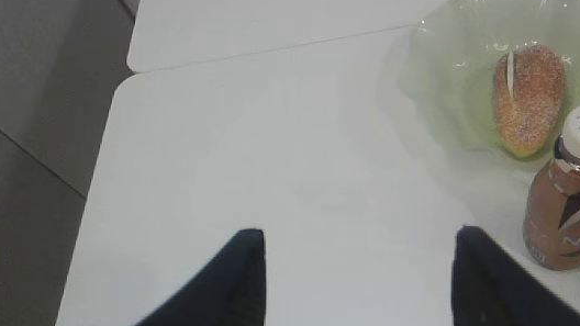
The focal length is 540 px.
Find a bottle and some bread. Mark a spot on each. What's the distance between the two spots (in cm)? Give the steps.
Bottle: at (570, 210), depth: about 35.3 cm
Bread: at (528, 78), depth: about 46.4 cm
Difference across the image: about 9.6 cm
Depth difference = 46.4 - 35.3 = 11.1 cm
Distance = sqrt(difference across the image^2 + depth difference^2) = sqrt(9.6^2 + 11.1^2) = 14.7 cm
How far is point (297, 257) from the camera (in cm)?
47.3
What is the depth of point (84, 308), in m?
0.482
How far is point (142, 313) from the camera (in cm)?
46.9
